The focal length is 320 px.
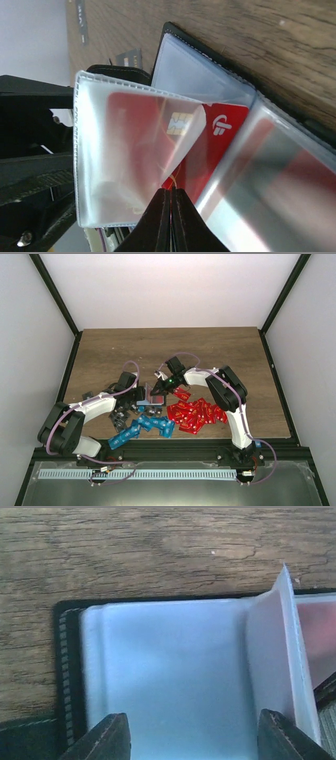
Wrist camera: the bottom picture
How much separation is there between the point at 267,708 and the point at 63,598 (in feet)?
0.29

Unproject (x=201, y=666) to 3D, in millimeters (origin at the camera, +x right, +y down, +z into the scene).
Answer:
(14, 14, 132)

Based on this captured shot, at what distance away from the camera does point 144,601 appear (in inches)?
5.28

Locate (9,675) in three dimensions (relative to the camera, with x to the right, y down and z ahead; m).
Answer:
(-0.057, 0.015, 0.119)

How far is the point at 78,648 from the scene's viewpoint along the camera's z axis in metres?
0.12

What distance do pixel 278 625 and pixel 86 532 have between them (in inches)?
3.31

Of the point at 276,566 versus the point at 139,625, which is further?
the point at 276,566

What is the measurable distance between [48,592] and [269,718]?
0.09 m

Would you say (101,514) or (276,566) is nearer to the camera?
(101,514)

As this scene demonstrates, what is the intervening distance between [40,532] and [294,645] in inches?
4.04

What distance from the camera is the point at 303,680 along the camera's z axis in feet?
0.29

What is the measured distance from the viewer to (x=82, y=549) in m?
0.13

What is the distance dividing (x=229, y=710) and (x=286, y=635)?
1.85 inches

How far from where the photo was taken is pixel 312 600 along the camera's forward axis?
0.507ft

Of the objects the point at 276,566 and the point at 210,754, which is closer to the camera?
the point at 210,754

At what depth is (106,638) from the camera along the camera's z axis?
126 millimetres

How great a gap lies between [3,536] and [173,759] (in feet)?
0.35

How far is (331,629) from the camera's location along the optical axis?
0.16 metres

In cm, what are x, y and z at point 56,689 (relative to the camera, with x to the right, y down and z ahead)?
(-4.2, 2.1, 12.3)

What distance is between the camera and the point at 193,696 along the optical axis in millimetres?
130

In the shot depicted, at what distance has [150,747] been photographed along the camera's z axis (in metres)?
0.12
